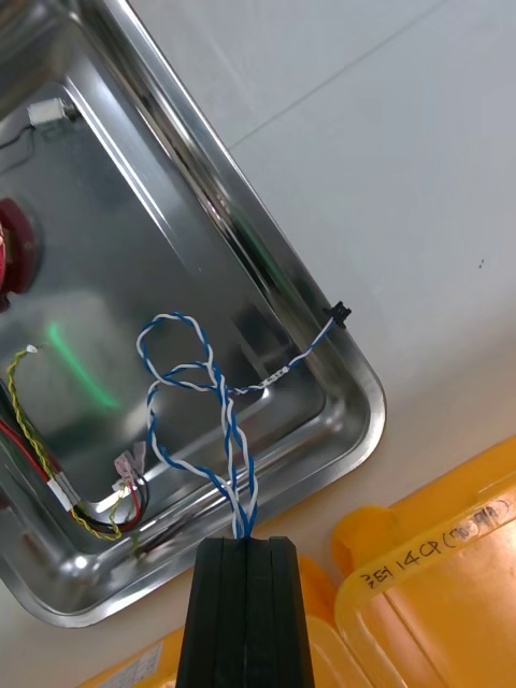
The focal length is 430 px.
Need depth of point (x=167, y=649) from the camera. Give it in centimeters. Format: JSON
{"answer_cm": 25.9}
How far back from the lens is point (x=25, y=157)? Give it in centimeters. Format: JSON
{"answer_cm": 26.3}
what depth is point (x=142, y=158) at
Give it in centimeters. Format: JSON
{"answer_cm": 25.8}
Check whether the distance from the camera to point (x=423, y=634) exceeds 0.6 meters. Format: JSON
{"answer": false}
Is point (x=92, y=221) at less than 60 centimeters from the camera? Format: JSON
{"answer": true}
